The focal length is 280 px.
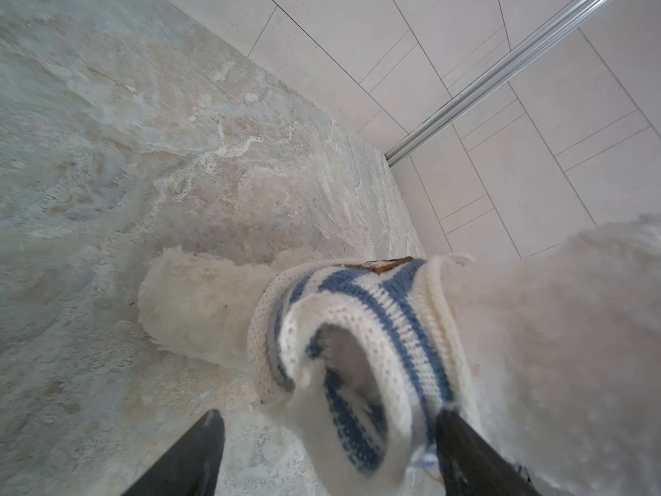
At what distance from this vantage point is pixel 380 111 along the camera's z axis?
2.201 feet

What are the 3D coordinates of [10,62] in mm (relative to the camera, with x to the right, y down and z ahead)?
(-219, -119, 195)

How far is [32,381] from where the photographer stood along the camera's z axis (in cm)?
13.4

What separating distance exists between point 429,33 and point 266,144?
403 millimetres

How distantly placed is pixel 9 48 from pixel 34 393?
22.2 cm

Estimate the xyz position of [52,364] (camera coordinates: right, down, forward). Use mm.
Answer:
(-147, 57, 142)

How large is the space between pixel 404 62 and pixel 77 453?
68.7cm

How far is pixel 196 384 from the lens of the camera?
0.616ft

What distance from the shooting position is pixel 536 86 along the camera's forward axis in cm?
62.6

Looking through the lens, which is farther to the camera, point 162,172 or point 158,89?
point 158,89

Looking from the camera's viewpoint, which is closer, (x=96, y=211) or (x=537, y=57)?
(x=96, y=211)

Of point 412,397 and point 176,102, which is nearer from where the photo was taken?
point 412,397

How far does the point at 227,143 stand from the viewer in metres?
0.321

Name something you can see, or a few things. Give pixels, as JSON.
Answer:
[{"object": "blue-and-white striped shirt", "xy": [375, 308]}, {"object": "furry limb", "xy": [194, 300]}]

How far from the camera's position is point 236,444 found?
0.189 m

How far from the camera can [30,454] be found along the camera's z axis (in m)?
0.123

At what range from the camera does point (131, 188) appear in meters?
0.217

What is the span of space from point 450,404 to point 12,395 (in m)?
0.197
